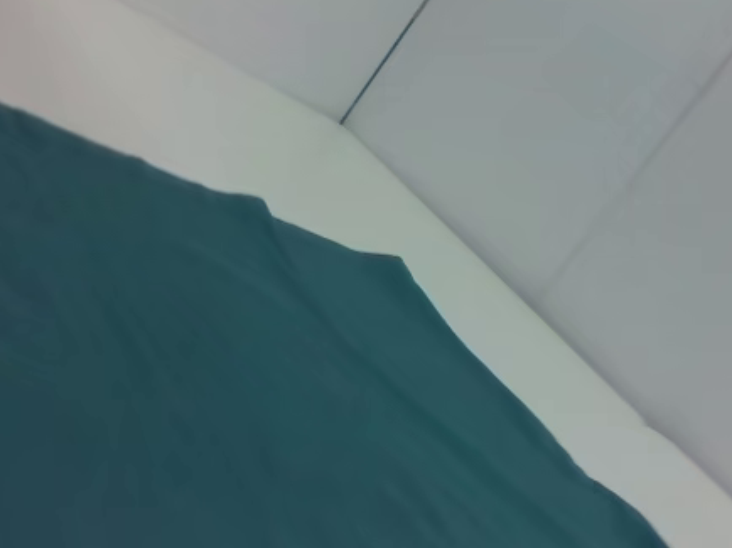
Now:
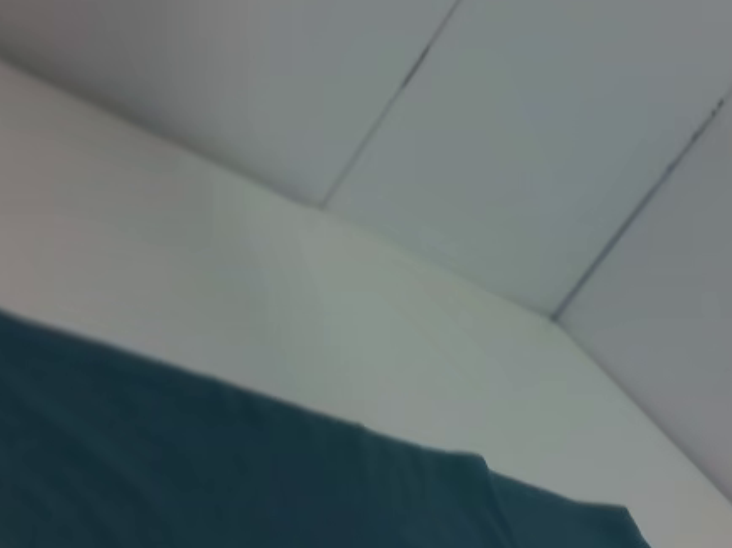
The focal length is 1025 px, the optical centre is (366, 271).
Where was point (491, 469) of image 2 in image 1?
[273, 215]
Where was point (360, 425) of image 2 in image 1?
[141, 159]
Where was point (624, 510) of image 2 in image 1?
[399, 259]
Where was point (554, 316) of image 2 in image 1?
[341, 119]
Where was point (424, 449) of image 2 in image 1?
[206, 188]
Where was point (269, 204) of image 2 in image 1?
out of view
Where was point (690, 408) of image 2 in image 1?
[465, 198]
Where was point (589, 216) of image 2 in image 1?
[374, 19]
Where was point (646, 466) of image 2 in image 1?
[422, 240]
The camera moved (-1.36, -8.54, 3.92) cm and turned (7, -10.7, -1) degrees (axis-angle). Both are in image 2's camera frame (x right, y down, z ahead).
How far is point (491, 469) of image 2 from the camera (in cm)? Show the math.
In image 1: (273, 215)
Lens distortion: small
With the camera's turn undone = (273, 215) rotated by (-7, 10.7, 1) degrees = (465, 341)
Disparity in y = 341 − 469 = -128 px
Pixels from centre = 341 − 271 = 70 px
Depth = (focal length × move down − pixels from centre × move ahead) / disparity = (1025 × (-8.54) − 70 × 3.92) / (-128) = (-8753.5 − 274.4) / (-128) = -9027.9 / (-128) = 70.5 cm
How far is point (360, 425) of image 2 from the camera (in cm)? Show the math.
In image 1: (141, 159)
Lens distortion: small
With the camera's turn undone = (141, 159) rotated by (-7, 10.7, 1) degrees = (338, 284)
Disparity in y = 284 − 425 = -141 px
Pixels from centre = 284 − 271 = 13 px
Depth = (focal length × move down − pixels from centre × move ahead) / disparity = (1025 × (-8.54) − 13 × 3.92) / (-141) = (-8753.5 − 50.96) / (-141) = -8804.46 / (-141) = 62.4 cm
